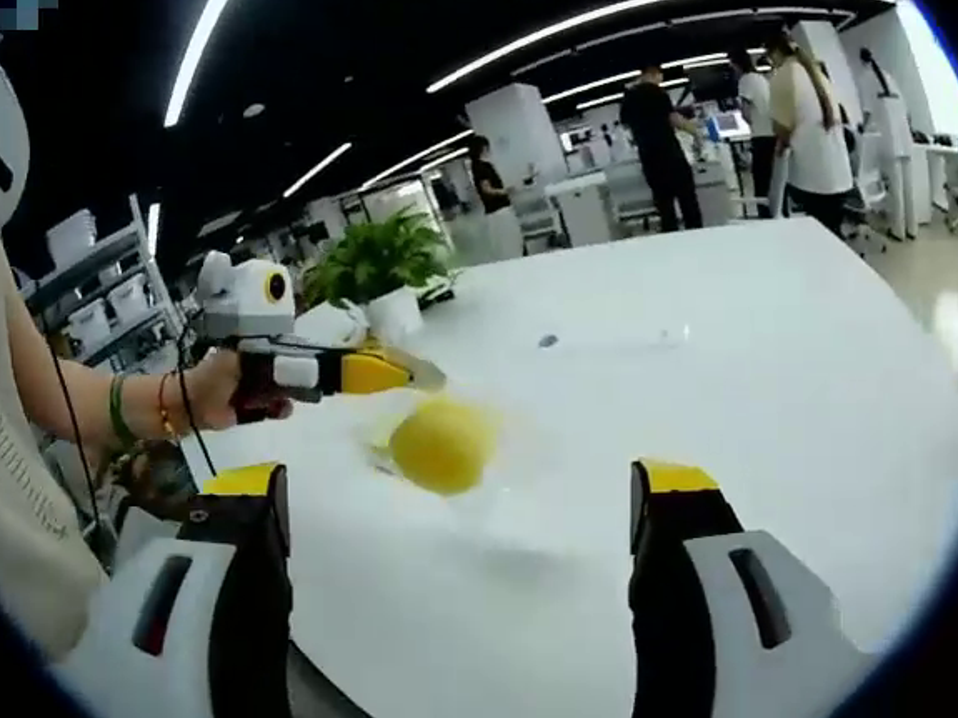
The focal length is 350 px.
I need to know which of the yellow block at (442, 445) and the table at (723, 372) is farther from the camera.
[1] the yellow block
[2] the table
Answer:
2
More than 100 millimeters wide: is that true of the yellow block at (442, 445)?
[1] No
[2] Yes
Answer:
1
